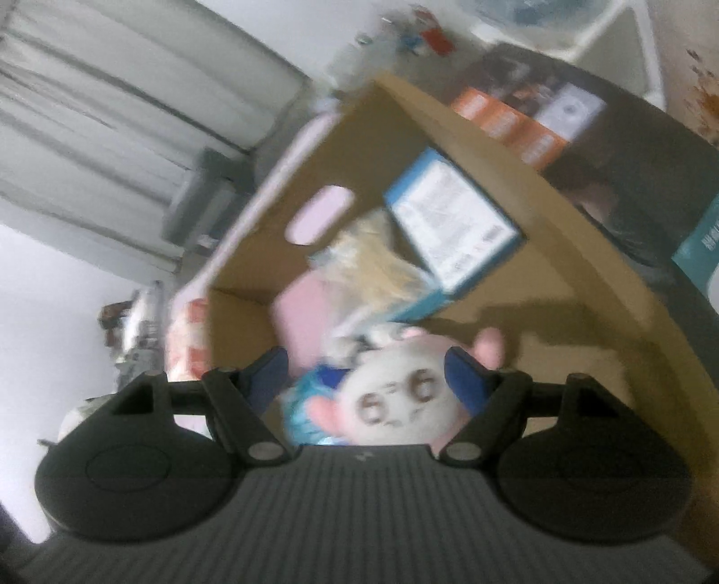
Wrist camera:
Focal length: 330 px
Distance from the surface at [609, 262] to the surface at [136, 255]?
313.2 centimeters.

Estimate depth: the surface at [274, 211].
28.9 centimeters.

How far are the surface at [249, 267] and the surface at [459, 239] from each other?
20.6 centimeters.

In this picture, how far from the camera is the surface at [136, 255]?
243.0 centimeters.

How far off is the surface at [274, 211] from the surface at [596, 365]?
27.7 centimeters.

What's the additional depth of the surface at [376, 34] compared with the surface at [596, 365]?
118.1 centimeters.

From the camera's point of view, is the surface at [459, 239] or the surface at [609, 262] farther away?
The surface at [459, 239].

